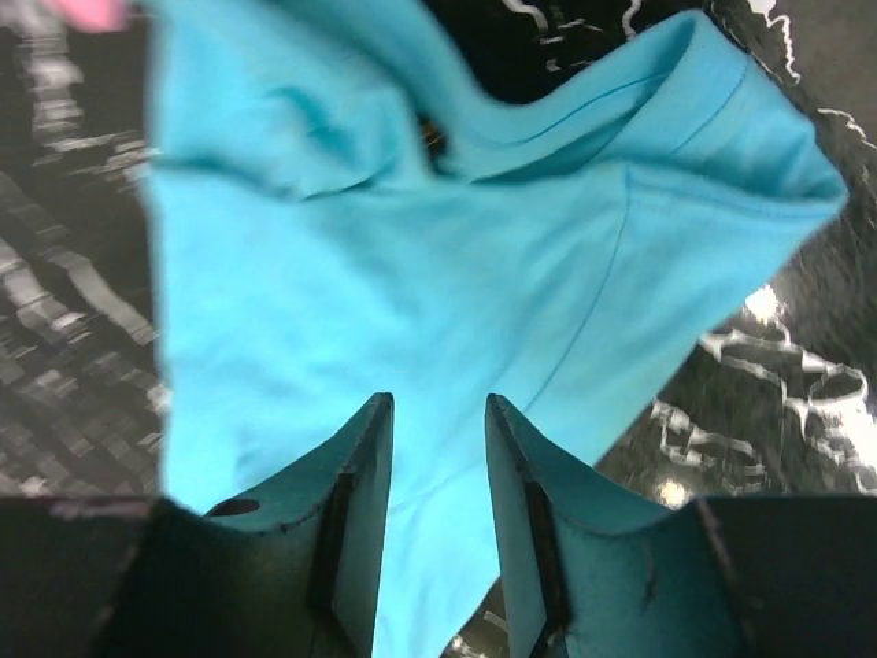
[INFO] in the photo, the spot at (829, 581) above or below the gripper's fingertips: below
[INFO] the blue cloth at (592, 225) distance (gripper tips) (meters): 0.08
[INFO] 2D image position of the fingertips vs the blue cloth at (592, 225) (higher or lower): lower
